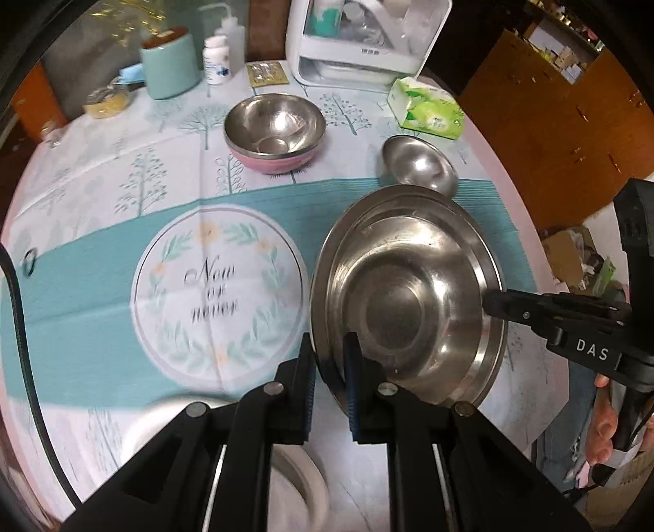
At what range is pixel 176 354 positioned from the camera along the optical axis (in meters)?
0.214

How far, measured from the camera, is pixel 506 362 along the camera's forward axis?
0.278 m

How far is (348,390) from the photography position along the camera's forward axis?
0.088m

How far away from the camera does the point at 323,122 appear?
25.6 cm

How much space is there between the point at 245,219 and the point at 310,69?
0.323 m

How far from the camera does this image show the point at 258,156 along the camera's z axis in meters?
0.230

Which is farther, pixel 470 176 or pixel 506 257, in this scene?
pixel 470 176

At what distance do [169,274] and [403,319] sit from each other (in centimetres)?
23.6

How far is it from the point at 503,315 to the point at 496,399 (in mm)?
222

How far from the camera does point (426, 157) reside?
0.291 metres

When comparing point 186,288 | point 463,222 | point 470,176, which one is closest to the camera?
point 463,222

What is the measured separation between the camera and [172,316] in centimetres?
22.4

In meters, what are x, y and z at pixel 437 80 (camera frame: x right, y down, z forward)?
(1.242, -2.186, 1.945)

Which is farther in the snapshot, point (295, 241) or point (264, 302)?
point (295, 241)

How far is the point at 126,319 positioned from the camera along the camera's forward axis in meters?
0.211

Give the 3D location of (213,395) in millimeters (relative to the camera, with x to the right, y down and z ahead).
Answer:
(-110, 116, 210)

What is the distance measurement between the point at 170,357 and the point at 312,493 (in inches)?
7.80
